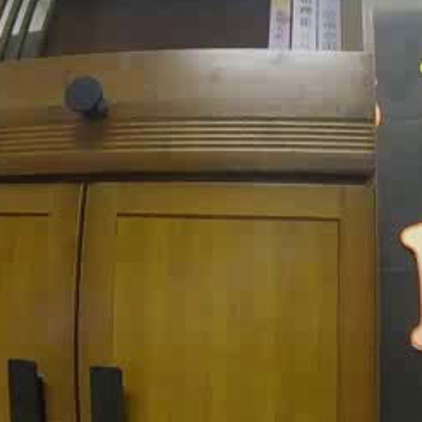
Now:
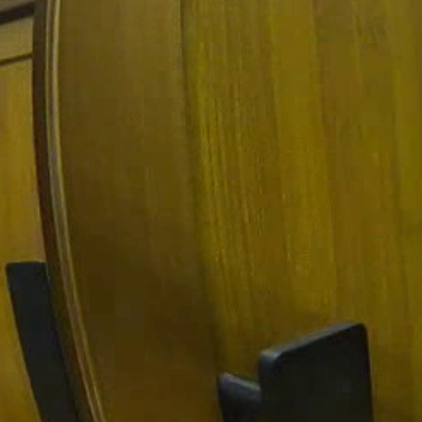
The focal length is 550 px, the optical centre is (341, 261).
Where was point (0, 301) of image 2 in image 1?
out of view
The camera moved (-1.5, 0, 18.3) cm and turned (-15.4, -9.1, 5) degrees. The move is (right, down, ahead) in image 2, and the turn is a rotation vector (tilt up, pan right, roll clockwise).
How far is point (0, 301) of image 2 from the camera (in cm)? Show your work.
Same point in image 1: out of view, so can't triangulate
Estimated depth: about 34.1 cm
